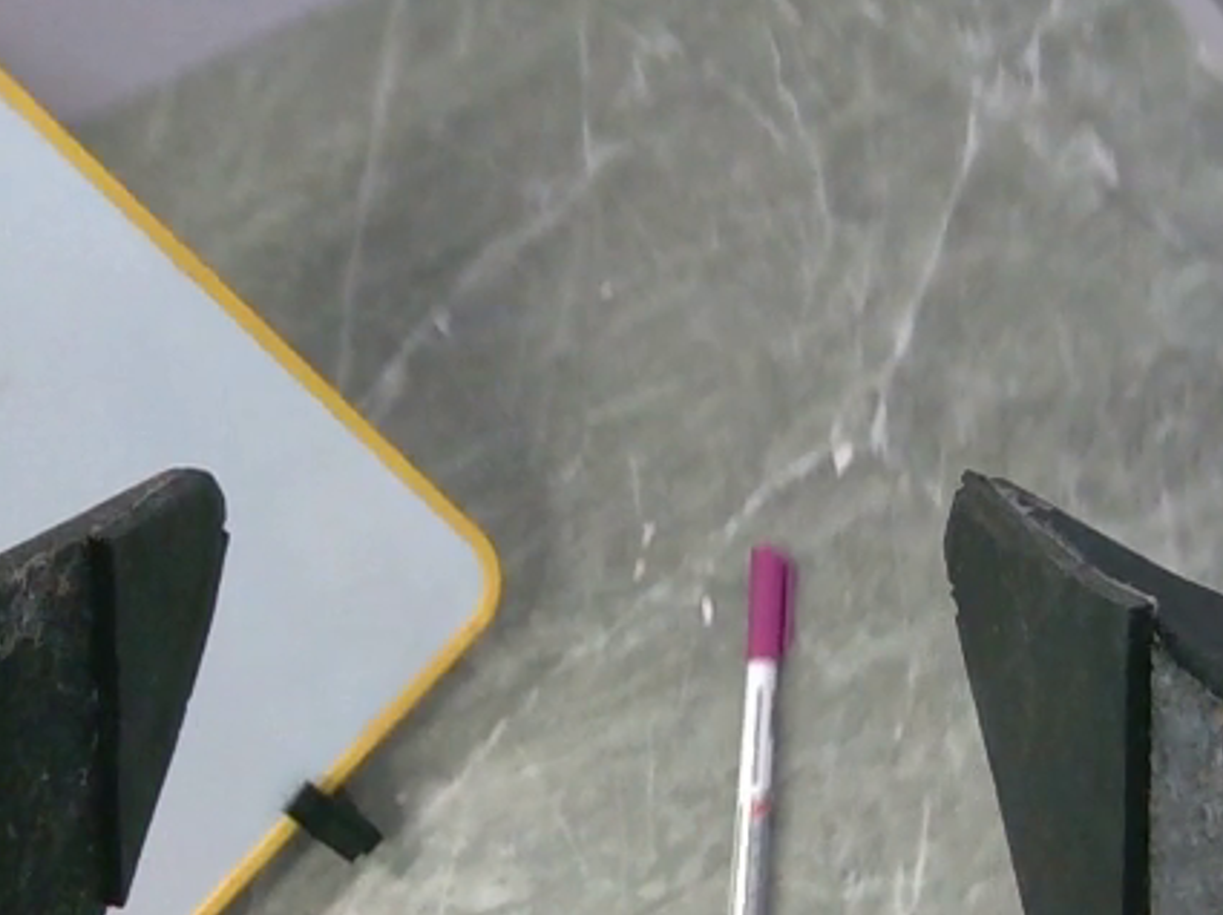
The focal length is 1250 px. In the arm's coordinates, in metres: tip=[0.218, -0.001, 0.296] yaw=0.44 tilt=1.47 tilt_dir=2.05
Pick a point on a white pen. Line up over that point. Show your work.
White pen: at (766, 574)
Spot straight below the gripper: (907, 913)
Error right in the picture ≈ -0.035 m
Error up in the picture ≈ 0.111 m
Picture right, in the arm's axes = (cos(yaw), sin(yaw)) = (cos(0.44), sin(0.44)) = (0.905, 0.426)
Picture up, in the arm's axes = (-sin(yaw), cos(yaw)) = (-0.426, 0.905)
Move = error right * picture right + error up * picture up = -0.035 * (0.905, 0.426) + 0.111 * (-0.426, 0.905) = (-0.079, 0.086) m
New position = tip + move = (0.218, -0.001) + (-0.079, 0.086) = (0.139, 0.085) m
Distance to move = sqrt((-0.079)^2 + 0.086^2) = 0.117 m
Lined up before moving (within 0.02 m)? 0.117 >= 0.02, so no
